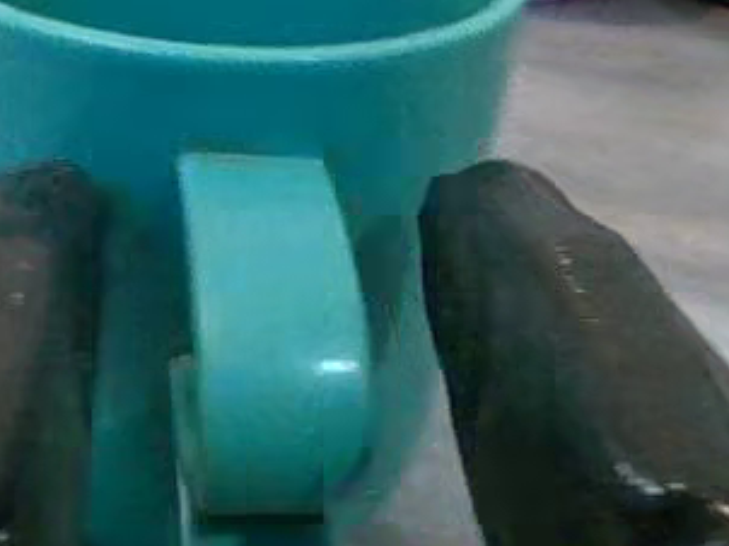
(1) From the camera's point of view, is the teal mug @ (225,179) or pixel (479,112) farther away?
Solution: pixel (479,112)
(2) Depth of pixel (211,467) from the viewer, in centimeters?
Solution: approximately 8.4 cm
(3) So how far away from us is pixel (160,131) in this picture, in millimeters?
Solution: approximately 102 mm
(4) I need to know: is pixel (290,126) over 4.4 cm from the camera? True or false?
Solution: true
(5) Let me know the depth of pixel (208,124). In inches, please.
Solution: approximately 4.0 in
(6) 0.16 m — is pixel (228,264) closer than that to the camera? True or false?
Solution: true
